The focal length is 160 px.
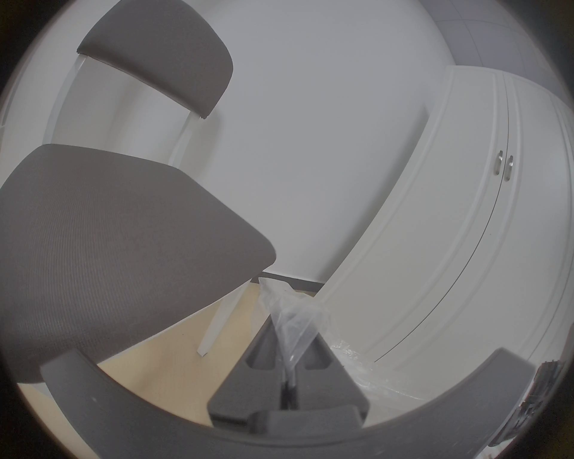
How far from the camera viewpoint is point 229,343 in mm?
446

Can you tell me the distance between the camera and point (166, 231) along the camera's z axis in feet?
0.438

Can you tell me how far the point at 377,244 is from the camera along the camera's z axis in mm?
579

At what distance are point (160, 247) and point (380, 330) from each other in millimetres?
646

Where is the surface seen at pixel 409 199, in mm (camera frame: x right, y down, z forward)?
(493, -124, 520)

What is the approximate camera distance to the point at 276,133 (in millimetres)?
520

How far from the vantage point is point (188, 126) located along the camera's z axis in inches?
13.09

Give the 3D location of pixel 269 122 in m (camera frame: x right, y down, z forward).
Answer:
(-0.062, -0.388, 0.493)

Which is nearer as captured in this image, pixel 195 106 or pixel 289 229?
pixel 195 106

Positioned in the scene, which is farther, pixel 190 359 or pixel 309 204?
pixel 309 204

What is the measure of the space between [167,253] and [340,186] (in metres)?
0.745

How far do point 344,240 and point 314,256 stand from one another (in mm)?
215

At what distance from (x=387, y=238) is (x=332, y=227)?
0.316m

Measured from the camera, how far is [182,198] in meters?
0.211

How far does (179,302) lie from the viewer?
0.091m

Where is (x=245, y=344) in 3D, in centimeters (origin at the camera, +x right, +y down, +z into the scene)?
(-15.3, 42.1, 47.6)

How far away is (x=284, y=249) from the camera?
0.791 m

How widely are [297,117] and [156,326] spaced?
0.670m

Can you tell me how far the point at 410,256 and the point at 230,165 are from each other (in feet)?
2.375

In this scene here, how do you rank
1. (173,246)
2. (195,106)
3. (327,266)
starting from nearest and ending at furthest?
(173,246) < (195,106) < (327,266)

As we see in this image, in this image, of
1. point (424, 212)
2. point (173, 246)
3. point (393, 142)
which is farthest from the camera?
point (393, 142)

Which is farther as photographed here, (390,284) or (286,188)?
(286,188)

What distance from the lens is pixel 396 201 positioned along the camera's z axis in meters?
0.563
